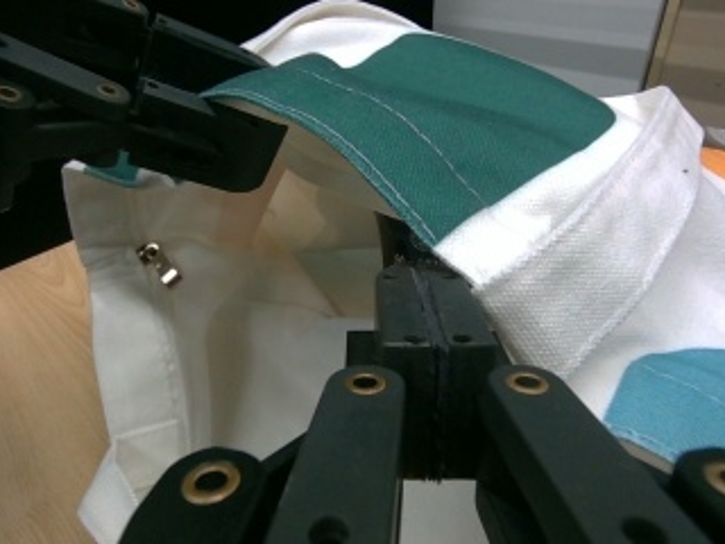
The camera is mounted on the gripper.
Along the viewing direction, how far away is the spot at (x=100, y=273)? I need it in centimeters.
About 22.7 cm.
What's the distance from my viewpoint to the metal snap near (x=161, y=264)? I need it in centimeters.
About 23.3 cm.
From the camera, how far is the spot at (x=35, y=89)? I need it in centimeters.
About 8.9 cm.
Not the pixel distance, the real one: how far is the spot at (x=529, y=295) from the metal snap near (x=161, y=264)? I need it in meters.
About 0.185 m.
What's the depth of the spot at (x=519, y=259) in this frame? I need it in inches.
About 4.0 in.
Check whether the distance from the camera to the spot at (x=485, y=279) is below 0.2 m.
Yes.
